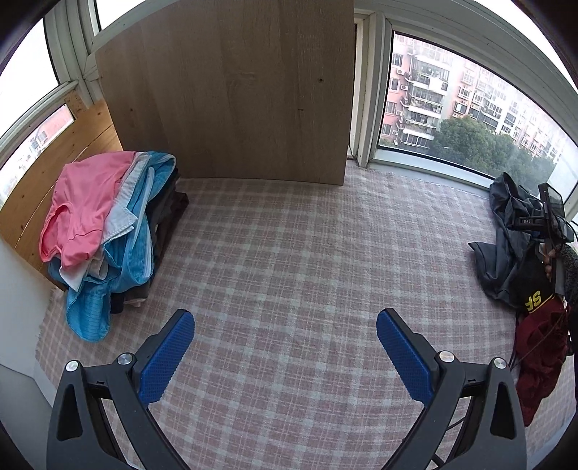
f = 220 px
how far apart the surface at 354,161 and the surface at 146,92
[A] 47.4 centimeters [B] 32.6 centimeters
A
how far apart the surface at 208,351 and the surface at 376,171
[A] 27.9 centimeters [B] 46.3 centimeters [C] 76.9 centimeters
B
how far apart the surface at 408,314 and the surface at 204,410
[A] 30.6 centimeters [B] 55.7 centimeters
A
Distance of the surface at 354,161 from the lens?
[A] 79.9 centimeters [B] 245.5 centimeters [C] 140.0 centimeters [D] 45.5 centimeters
D
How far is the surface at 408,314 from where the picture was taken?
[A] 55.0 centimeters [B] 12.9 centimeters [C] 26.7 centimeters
C
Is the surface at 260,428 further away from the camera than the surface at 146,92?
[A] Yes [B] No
B
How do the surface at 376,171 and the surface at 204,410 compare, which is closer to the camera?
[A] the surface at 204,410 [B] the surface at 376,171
A
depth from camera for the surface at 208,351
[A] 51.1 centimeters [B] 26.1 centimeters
B
